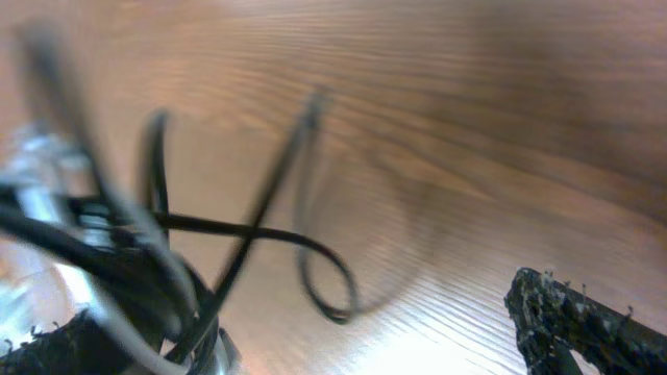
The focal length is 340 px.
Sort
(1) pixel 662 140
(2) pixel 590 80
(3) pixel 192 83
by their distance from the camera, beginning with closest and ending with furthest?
(1) pixel 662 140, (2) pixel 590 80, (3) pixel 192 83

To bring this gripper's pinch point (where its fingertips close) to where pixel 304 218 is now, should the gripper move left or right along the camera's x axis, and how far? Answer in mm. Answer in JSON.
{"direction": "left", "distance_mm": 21}

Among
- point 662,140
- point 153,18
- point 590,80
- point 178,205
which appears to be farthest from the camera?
point 153,18

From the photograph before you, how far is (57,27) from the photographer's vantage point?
2.272 feet

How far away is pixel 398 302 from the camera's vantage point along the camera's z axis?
215 mm

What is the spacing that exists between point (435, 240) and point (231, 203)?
21.2 centimetres

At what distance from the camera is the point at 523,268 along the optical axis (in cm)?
17.8

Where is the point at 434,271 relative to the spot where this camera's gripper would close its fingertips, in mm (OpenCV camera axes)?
(64, 17, 112)

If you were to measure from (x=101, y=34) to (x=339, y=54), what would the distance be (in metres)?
0.709

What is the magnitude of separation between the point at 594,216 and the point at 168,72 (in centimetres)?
55.3

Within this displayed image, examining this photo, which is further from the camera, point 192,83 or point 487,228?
point 192,83

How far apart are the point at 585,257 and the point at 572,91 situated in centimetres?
9.0

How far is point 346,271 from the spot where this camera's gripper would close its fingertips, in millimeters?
152

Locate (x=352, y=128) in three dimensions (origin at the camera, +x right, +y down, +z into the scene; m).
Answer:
(0.018, -0.046, 0.272)

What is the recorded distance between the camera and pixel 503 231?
18.8 centimetres

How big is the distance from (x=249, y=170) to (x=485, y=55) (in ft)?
0.748

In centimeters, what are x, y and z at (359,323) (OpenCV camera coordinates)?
(1.9, 9.3, 22.8)

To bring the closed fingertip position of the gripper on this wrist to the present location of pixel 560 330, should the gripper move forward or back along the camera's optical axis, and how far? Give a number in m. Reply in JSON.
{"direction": "back", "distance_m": 0.022}

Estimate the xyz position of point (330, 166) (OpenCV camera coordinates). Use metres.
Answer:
(0.000, -0.016, 0.276)

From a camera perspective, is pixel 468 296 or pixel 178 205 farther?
pixel 178 205

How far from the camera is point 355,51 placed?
0.953 feet

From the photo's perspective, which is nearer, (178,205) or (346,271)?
(346,271)

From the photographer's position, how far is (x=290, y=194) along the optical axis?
0.974 ft

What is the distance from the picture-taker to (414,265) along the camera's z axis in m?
0.215

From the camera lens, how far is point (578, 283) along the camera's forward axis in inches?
6.43

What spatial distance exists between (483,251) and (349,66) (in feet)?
0.610

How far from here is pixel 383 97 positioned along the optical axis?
0.262 m
